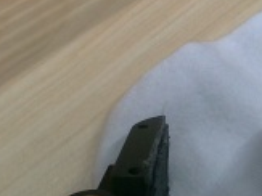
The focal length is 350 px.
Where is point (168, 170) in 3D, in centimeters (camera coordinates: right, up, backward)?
(1.0, -2.0, -9.4)

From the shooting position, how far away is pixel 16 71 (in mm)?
140

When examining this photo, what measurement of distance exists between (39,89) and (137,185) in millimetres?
77

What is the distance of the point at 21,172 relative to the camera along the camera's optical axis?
0.120 metres

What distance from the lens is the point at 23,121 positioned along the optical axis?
0.425 feet

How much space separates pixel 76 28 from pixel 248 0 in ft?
0.235

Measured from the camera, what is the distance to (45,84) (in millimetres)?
136

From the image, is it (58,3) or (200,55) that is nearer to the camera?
(200,55)

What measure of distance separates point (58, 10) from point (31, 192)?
7.5 centimetres

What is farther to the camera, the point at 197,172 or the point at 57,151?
the point at 57,151

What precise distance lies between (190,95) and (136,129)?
0.080 feet

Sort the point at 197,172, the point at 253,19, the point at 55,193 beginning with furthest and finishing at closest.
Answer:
1. the point at 253,19
2. the point at 55,193
3. the point at 197,172

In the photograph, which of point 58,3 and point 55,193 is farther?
point 58,3

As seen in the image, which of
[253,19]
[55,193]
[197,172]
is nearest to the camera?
[197,172]

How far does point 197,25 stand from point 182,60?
2.8 cm

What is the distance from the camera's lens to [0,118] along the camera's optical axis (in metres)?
0.131

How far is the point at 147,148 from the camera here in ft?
0.263

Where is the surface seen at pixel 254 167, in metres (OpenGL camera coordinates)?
(0.034, -0.019, -0.092)

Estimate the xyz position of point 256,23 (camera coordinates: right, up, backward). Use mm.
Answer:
(50, 30, -137)

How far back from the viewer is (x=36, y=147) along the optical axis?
0.407 ft

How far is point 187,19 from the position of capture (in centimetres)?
14.3

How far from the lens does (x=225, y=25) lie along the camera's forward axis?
0.456 feet

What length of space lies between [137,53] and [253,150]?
62 millimetres
